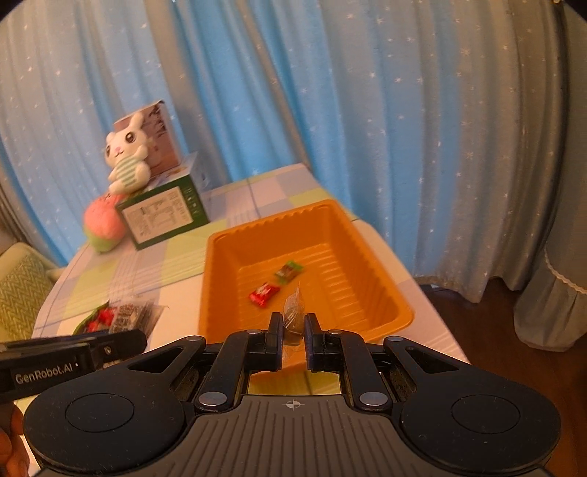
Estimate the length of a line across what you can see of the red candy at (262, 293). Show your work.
Physical span ≈ 3.5 cm
Opposite edges: (255, 303), (271, 284)
Span in pixels = √((271 - 255)² + (303 - 284)²) = 25 px
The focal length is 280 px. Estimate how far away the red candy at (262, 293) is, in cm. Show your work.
Distance = focal length × physical span / span in pixels = 280 × 3.5 / 25 = 39.2 cm
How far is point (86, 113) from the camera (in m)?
0.706
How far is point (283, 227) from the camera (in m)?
0.448
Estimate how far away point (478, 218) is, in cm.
90.5
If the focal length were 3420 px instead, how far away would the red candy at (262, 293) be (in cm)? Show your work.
Distance = focal length × physical span / span in pixels = 3420 × 3.5 / 25 = 478.8 cm
